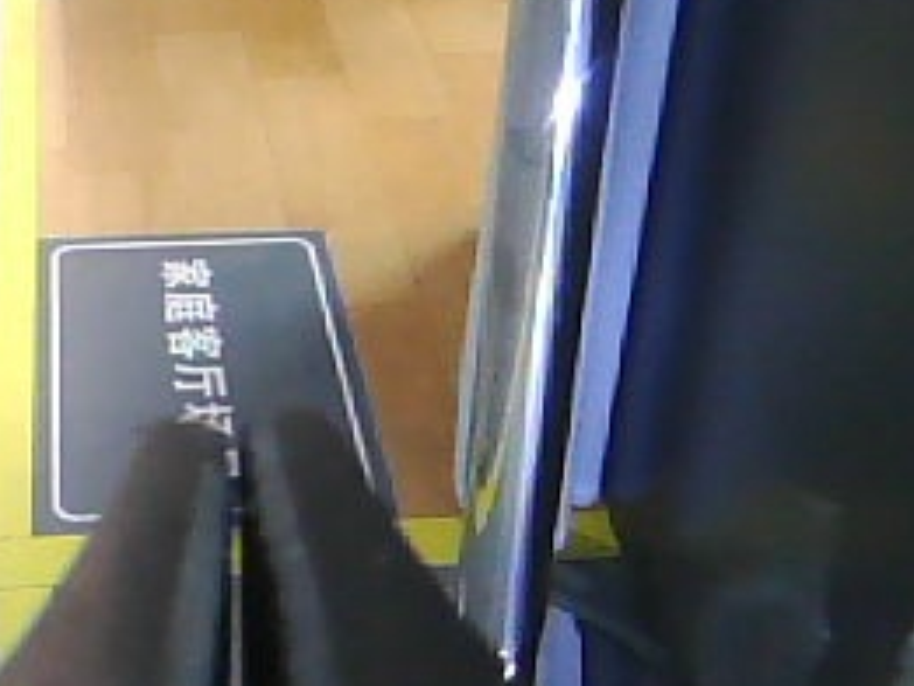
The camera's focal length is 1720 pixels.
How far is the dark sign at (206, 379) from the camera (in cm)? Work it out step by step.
Physical size: about 29.6 cm
Endpoints: (43, 385), (362, 375)
Size in the image = sqrt((362 - 43)^2 + (385 - 375)^2) = 319 px
Depth = focal length * physical size / size in the image = 1720 * 29.6 / 319 = 159.6 cm
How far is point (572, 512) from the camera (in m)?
1.400
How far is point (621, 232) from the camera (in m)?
1.274
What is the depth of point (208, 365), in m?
1.618
